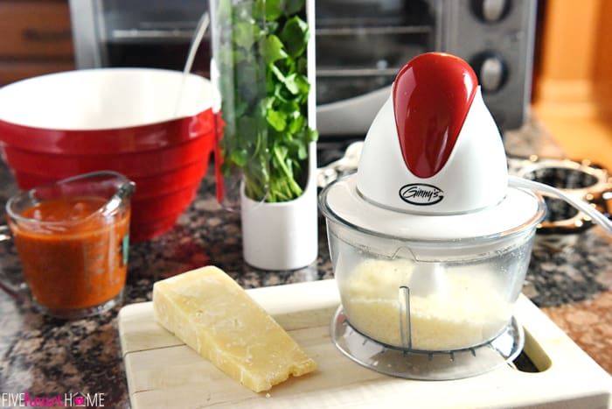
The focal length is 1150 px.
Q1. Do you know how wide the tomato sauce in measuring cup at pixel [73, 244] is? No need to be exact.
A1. 104 millimetres

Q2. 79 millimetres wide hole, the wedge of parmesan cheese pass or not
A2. yes

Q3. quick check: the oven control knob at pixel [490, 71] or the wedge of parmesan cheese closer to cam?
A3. the wedge of parmesan cheese

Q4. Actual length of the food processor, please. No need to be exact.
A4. 214 millimetres

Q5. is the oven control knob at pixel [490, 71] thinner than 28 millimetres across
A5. no

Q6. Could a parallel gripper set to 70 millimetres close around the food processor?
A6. no

